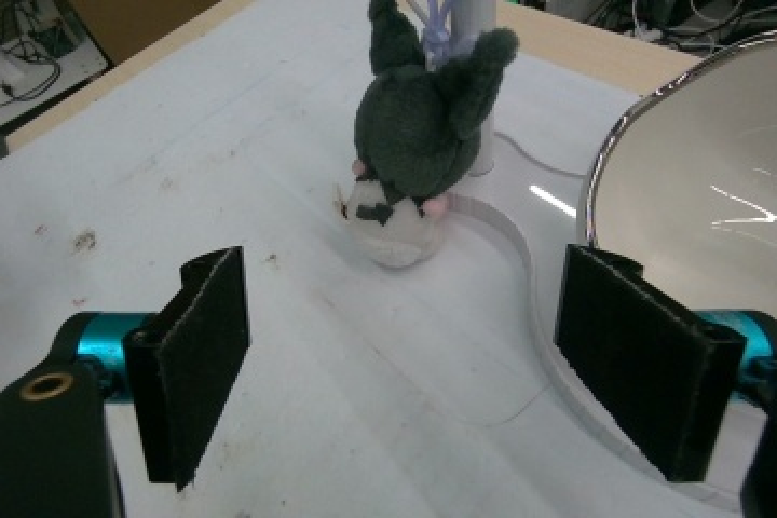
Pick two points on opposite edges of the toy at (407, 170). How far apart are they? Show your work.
Real size ≈ 10.5 cm
Edge pixels: (384, 264), (435, 57)
Size in pixels = √((435 - 384)² + (264 - 57)²) = 213 px
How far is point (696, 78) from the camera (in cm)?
17.7
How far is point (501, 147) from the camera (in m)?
0.28
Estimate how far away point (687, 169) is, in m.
0.20
